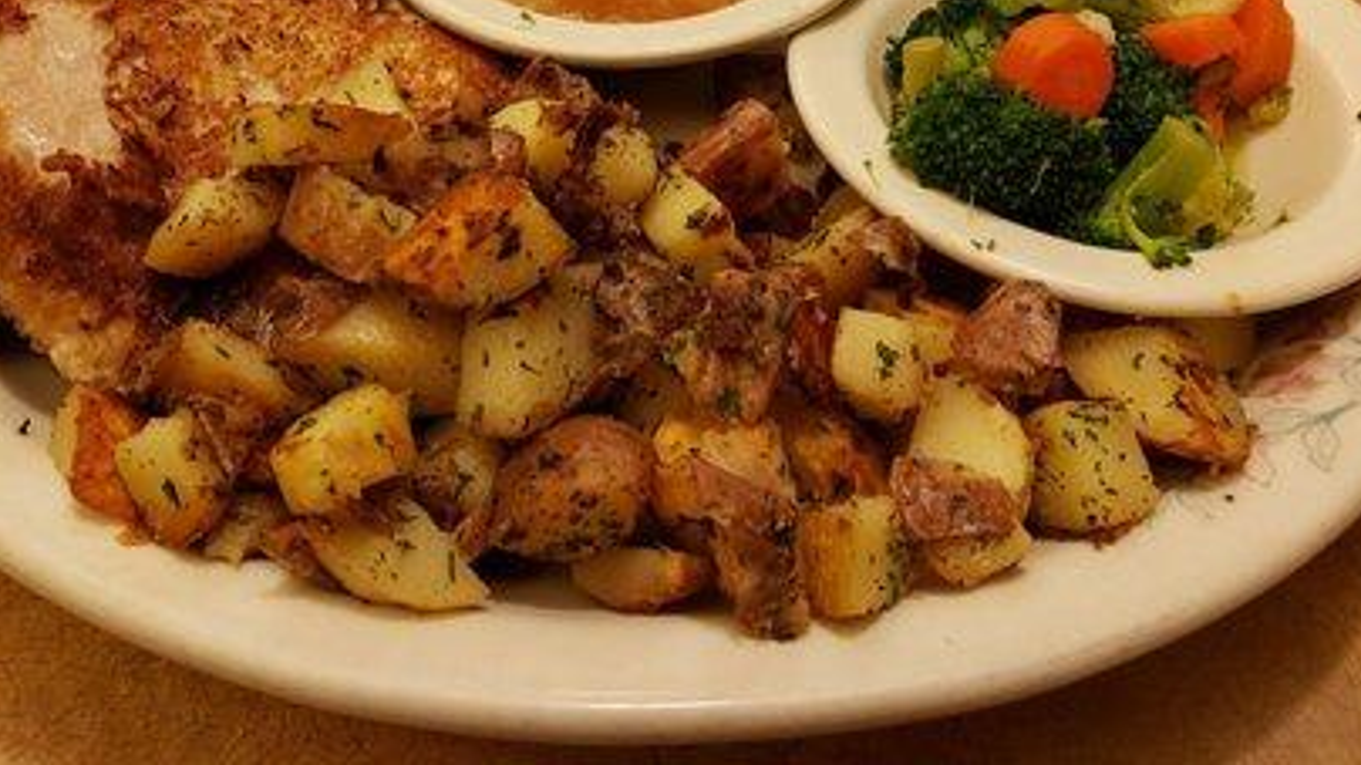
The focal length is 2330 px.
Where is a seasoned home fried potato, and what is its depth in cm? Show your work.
Position in the image: (1163, 389)
Edges: (1072, 331), (1248, 449)
Apparent size = sqrt((1248 - 1072)^2 + (449 - 331)^2) = 212 px
Physical size ≈ 3.6 cm
Depth = focal length * physical size / apparent size = 2330 * 3.6 / 212 = 39.6 cm
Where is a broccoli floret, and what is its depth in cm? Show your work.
Position in the image: (1002, 153)
Edges: (901, 116), (1106, 187)
Apparent size = sqrt((1106 - 901)^2 + (187 - 116)^2) = 217 px
Physical size ≈ 4.0 cm
Depth = focal length * physical size / apparent size = 2330 * 4.0 / 217 = 42.9 cm
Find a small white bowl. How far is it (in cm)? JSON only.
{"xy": [1288, 166], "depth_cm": 44.3}
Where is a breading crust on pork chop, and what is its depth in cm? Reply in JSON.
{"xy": [129, 96], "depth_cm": 43.9}
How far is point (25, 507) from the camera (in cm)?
37.8
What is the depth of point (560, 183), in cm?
40.8
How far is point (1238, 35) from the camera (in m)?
0.449
